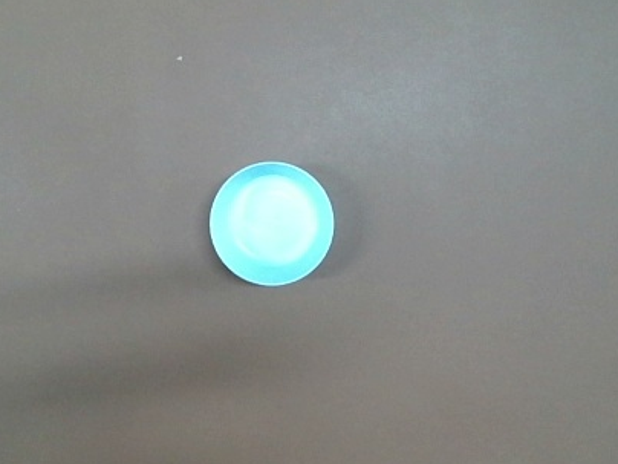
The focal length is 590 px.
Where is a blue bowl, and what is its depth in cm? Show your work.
Pixel: (271, 224)
Edge pixels: (208, 224), (334, 224)
Size in pixels = 334 - 208 = 126 px
True size ~ 12.6 cm
Distance from the camera = focal length * true size / size in pixels = 590 * 12.6 / 126 = 59.0 cm
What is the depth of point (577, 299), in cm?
62.9
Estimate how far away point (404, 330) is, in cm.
63.9
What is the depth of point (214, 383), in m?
0.654
